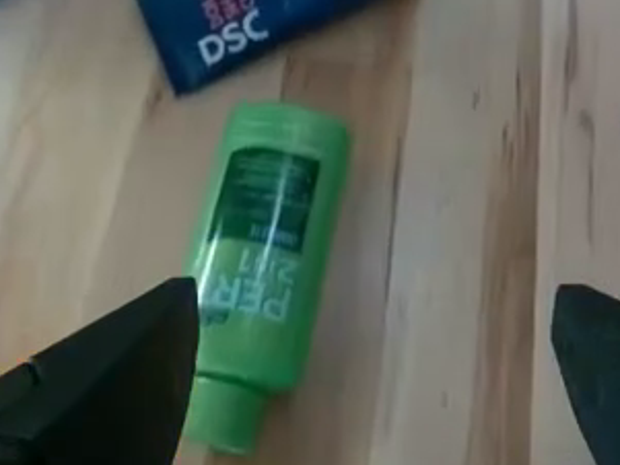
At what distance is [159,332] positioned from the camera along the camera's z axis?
8.7 cm

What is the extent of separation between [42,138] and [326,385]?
0.123m

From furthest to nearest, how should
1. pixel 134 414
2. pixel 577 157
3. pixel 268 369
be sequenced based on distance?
pixel 577 157 → pixel 268 369 → pixel 134 414

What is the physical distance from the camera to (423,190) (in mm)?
216

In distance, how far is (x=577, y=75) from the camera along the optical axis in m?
0.233

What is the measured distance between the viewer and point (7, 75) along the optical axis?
228mm

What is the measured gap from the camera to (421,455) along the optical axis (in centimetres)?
18.8

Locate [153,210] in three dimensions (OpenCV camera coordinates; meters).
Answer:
(-0.049, -0.007, 0.212)

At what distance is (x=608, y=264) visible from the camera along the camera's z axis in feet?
0.685

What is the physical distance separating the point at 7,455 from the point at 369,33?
0.207 metres

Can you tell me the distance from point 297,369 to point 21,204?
0.342ft

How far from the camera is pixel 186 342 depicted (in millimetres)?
99

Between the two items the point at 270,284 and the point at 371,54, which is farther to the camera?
the point at 371,54

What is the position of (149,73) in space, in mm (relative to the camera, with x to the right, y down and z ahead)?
(-56, -55, 230)

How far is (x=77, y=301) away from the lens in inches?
7.92

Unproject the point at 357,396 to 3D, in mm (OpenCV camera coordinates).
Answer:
(14, 47, 193)

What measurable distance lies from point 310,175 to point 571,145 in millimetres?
95

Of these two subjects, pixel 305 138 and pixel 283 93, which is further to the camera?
pixel 283 93

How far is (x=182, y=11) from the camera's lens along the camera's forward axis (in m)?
0.226

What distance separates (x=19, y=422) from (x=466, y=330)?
0.157m

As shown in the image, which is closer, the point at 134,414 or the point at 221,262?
the point at 134,414

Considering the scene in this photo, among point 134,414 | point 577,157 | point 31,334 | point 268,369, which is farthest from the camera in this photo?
point 577,157

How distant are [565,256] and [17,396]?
0.179 m
